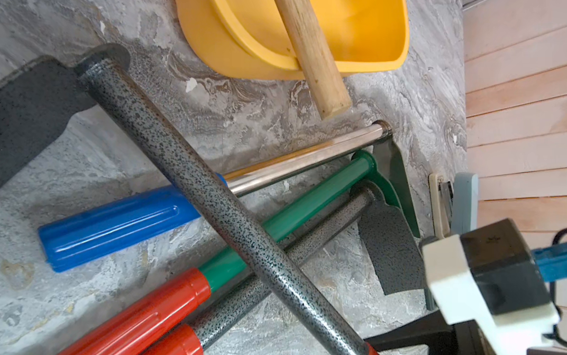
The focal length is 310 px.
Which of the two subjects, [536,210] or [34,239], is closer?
[34,239]

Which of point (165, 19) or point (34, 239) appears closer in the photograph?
point (34, 239)

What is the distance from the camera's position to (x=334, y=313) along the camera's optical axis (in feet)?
0.611

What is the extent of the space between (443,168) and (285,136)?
0.387 metres

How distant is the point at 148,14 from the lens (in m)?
0.230

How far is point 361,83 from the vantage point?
397 mm

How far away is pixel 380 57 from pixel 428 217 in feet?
0.945

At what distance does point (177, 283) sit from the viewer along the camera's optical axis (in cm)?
20.2

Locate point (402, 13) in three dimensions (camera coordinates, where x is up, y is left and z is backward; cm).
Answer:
(15.2, -12.0, -31.6)

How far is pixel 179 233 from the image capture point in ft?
0.743

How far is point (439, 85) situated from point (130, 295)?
0.582 m

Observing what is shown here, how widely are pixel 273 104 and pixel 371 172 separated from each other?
0.133 metres

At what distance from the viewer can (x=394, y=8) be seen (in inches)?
12.60

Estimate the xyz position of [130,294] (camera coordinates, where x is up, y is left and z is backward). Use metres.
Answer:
(-0.072, 0.100, -0.200)

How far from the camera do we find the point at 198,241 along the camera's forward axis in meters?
0.235

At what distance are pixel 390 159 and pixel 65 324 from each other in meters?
0.340

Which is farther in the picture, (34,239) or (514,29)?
(514,29)

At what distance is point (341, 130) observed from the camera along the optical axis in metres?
0.363

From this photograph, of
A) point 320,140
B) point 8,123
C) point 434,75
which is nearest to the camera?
point 8,123

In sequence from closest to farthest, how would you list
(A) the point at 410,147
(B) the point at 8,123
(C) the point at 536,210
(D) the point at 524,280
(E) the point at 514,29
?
(D) the point at 524,280
(B) the point at 8,123
(A) the point at 410,147
(C) the point at 536,210
(E) the point at 514,29

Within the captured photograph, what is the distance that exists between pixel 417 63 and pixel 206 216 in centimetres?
47.1

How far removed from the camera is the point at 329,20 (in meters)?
0.353

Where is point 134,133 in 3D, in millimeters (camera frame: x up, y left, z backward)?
(21, 78, -167)
